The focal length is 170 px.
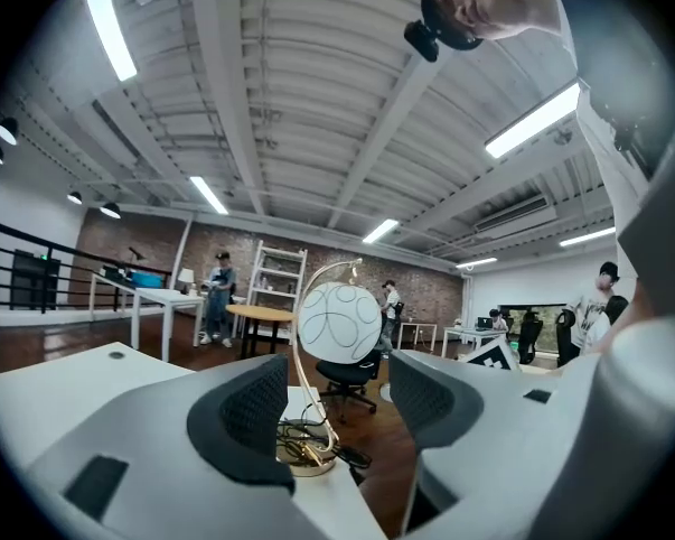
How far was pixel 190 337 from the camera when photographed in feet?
7.604

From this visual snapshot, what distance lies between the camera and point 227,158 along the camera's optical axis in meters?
2.261

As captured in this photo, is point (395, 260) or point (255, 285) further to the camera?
point (395, 260)

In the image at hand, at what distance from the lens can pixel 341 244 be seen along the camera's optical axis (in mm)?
4570

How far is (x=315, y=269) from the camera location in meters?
4.363

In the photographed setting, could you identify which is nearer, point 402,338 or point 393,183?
point 393,183

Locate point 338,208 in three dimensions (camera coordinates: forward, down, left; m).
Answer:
(2.897, -1.079, -0.017)

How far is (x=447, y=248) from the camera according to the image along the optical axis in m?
4.397

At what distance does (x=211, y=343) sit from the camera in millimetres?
2386

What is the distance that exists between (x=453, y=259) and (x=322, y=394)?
583.0 centimetres

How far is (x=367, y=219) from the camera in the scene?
3.797 meters

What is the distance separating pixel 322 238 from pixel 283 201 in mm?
1393

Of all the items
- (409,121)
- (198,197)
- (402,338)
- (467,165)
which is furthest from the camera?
(402,338)

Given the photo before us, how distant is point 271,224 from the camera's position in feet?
13.628

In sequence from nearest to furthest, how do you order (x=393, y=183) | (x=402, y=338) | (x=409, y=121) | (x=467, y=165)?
(x=409, y=121) < (x=467, y=165) < (x=393, y=183) < (x=402, y=338)

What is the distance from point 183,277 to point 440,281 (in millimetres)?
6795

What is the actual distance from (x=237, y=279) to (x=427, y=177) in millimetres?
4473

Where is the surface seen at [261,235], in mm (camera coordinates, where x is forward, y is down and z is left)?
(4125, -877, 1956)

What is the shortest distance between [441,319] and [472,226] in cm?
342.2

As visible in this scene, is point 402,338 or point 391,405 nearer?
point 391,405

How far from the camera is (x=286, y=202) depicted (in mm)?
3611

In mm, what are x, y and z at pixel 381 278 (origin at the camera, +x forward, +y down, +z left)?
(4816, 244, -1262)

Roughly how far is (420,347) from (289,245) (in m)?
4.610
